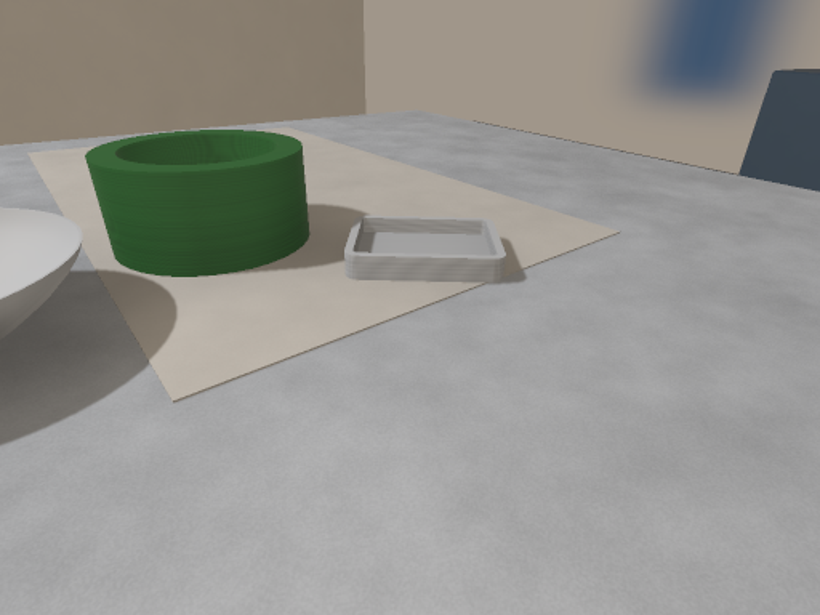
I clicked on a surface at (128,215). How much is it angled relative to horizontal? Approximately 90 deg.
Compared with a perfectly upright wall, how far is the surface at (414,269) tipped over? Approximately 0 deg.
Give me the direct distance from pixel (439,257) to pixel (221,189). Approximately 10 cm.
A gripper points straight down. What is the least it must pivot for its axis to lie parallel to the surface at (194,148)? Approximately 0 deg.
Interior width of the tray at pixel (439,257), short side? Approximately 5 cm.
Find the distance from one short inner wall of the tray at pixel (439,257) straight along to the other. Approximately 7 cm.
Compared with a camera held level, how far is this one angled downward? Approximately 29 deg.
